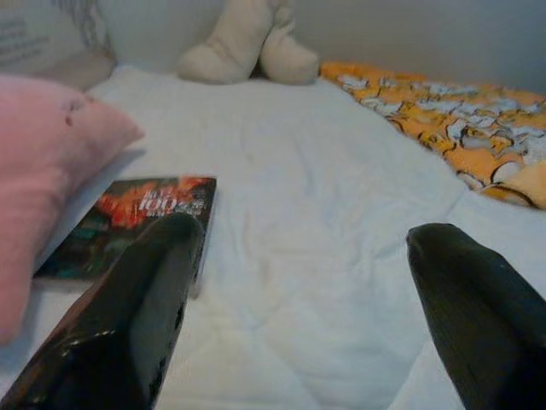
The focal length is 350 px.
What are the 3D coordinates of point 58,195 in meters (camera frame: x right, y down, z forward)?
(-0.215, -0.012, 0.344)

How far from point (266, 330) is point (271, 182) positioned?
27.4 cm

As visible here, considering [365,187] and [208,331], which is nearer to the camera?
[208,331]

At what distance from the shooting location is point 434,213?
1.597 ft

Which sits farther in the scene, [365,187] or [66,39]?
[66,39]

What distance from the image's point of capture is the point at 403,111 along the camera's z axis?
0.916m

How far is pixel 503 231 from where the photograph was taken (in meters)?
0.461

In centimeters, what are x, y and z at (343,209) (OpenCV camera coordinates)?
(9.3, 0.4, 47.7)

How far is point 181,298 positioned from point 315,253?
1.017ft

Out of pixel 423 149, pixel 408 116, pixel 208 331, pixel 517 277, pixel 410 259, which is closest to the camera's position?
pixel 517 277

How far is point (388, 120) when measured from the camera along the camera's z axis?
0.874m

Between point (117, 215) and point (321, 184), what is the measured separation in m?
0.292

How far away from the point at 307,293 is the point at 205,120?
1.798 feet

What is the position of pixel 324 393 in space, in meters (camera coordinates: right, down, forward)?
(0.039, 0.145, 0.272)

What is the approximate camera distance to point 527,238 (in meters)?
0.448

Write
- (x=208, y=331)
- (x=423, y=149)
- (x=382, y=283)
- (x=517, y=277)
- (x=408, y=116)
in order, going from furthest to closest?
(x=408, y=116)
(x=423, y=149)
(x=382, y=283)
(x=208, y=331)
(x=517, y=277)

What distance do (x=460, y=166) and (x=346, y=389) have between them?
0.488 metres

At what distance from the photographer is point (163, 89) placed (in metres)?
0.974

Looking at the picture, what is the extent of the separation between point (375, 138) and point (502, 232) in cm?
35.3

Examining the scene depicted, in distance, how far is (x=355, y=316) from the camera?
321mm

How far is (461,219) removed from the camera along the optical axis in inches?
18.90

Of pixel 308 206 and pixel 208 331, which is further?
pixel 308 206

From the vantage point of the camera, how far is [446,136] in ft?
2.453
